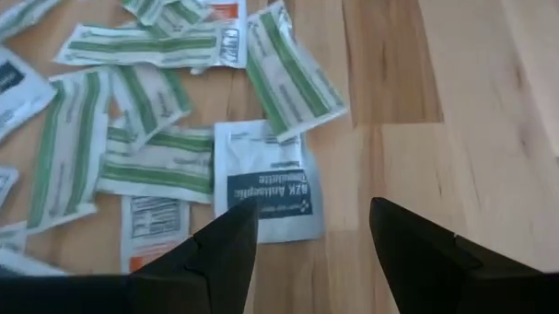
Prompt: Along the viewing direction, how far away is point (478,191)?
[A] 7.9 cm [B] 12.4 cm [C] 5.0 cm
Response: B

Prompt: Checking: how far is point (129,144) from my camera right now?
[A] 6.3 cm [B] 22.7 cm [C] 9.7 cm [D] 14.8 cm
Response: D

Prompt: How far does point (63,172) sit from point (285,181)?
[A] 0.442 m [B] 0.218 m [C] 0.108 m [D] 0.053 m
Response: C

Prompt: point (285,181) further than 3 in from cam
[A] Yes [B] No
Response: A

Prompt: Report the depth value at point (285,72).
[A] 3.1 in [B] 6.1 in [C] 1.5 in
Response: B

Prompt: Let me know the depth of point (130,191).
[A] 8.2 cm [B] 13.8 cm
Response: B

